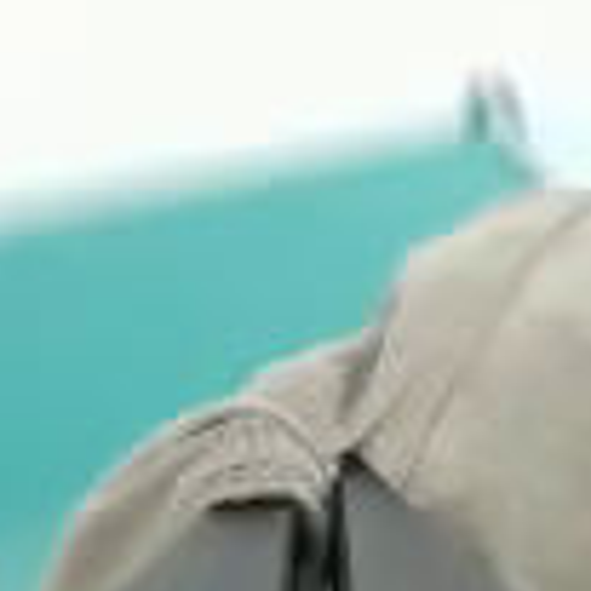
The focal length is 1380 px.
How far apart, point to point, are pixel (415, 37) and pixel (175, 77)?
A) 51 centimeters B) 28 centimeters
B
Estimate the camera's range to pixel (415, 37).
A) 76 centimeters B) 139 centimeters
B
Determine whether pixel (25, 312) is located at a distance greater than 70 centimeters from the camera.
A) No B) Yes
B
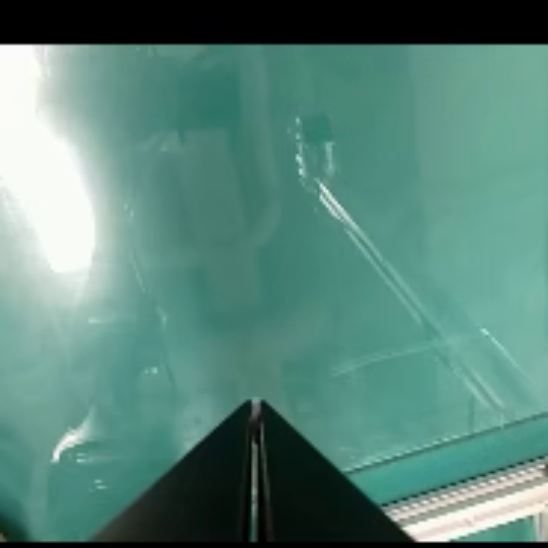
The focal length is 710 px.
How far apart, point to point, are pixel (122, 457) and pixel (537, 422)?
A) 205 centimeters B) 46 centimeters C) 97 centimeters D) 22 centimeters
D
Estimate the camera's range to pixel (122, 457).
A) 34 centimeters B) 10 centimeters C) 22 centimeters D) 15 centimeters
A
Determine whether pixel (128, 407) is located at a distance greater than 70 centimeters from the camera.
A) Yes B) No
B
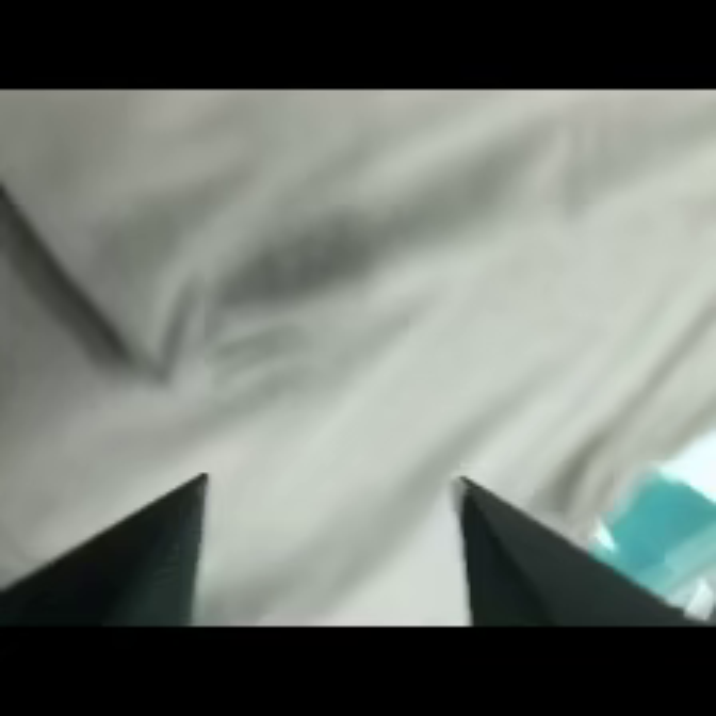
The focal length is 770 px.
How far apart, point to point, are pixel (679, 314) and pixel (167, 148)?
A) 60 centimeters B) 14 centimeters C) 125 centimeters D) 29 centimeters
D
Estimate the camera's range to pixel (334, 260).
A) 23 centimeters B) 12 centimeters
A
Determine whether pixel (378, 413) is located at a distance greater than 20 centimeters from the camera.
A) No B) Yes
B
